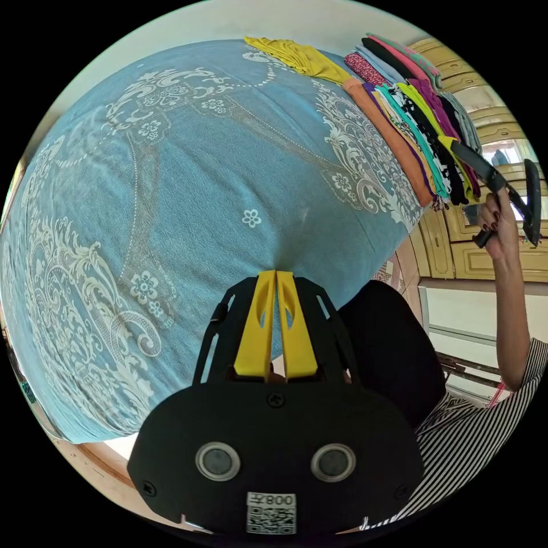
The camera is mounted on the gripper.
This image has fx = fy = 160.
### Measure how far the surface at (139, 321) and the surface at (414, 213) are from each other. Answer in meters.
It comes to 0.825 m.

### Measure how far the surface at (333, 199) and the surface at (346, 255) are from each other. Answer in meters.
It comes to 0.123 m.

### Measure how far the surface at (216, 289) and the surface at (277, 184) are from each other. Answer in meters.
It comes to 0.218 m.

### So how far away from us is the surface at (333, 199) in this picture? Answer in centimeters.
I'd say 30.5 cm.

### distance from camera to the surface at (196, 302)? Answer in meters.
Maybe 0.233 m.

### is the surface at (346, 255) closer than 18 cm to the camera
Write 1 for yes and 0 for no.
0

